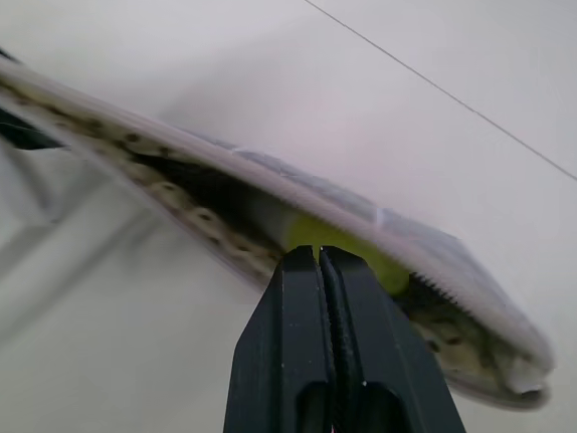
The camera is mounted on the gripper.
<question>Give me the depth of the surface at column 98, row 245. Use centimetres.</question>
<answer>18.7 centimetres</answer>
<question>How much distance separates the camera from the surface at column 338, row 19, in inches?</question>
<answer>13.0 inches</answer>
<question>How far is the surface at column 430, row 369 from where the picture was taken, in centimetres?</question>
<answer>6.3 centimetres</answer>
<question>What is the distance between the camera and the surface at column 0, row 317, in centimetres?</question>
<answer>16.5 centimetres</answer>
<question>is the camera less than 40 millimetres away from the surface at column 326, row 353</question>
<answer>no</answer>
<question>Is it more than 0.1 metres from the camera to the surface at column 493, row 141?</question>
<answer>yes</answer>
